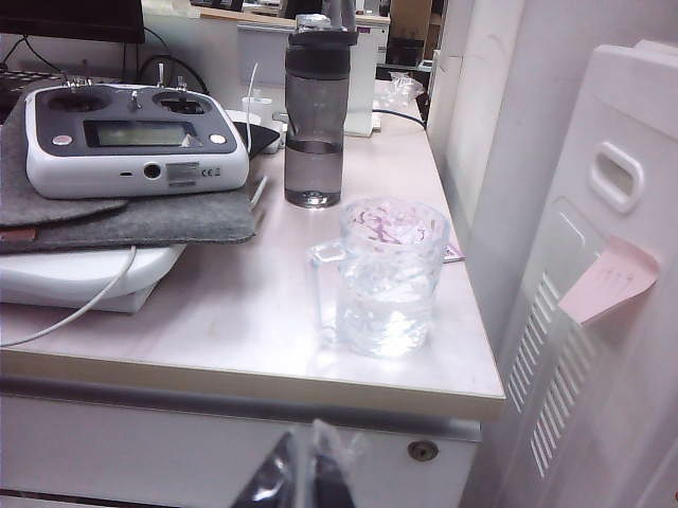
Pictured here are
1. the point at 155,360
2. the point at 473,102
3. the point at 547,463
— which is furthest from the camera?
the point at 473,102

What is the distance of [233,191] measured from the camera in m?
0.432

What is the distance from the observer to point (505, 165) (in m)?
0.553

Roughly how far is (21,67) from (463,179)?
2.319 feet

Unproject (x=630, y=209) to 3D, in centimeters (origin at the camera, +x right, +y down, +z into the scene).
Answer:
(21.7, -3.6, 37.2)

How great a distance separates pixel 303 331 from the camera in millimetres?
373

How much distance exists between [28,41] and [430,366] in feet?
2.601

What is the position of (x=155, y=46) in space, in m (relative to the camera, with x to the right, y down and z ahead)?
(-0.310, -0.336, 0.776)

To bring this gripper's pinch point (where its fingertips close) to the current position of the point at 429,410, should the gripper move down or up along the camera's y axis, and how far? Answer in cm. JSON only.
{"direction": "down", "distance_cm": 7.1}

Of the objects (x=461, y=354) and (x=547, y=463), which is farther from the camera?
(x=547, y=463)

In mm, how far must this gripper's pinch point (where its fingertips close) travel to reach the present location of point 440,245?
246

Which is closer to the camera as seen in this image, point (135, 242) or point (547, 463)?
point (135, 242)

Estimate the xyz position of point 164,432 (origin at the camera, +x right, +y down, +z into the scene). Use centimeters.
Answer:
(-14.5, 14.1, 38.3)

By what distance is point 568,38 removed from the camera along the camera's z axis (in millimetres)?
480

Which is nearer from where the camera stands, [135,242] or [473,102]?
[135,242]

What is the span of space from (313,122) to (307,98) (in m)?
0.025

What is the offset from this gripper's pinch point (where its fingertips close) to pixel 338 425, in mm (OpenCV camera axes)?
(2, 90, 266)

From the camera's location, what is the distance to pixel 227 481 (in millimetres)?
412

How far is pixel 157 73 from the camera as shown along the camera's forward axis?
754 mm

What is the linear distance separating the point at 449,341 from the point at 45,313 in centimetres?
30.4

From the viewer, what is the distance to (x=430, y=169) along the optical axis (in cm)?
72.4

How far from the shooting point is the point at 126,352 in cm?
34.0

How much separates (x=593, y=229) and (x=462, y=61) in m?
0.469

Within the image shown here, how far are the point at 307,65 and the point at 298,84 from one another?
0.89 inches

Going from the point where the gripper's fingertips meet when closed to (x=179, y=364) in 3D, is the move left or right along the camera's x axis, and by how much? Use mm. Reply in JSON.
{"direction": "left", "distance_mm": 107}

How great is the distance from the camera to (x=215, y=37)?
787 millimetres

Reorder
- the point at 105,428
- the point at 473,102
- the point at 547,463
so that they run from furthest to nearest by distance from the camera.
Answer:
the point at 473,102
the point at 547,463
the point at 105,428
